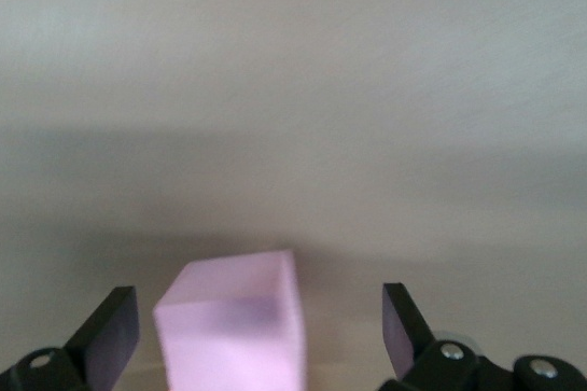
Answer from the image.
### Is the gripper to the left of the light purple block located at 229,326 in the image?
no

